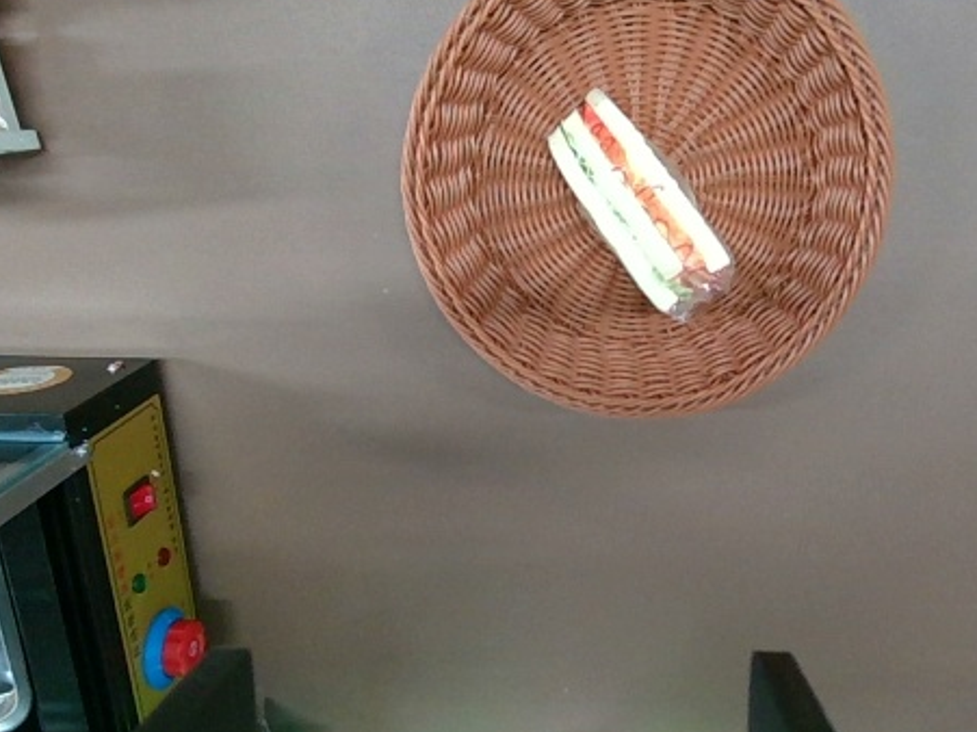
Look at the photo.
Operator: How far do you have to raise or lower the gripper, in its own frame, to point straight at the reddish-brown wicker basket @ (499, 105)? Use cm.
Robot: Go 17.2cm up.
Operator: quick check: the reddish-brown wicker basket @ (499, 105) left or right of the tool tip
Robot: Left, as far as I can tell.
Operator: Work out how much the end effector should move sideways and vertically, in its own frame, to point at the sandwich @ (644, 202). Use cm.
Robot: You'd move 5.5cm right and 10.7cm up.
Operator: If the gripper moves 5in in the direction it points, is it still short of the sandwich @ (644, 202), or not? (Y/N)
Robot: Y.
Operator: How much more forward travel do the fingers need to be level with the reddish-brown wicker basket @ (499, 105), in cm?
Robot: Close to 40.3cm.
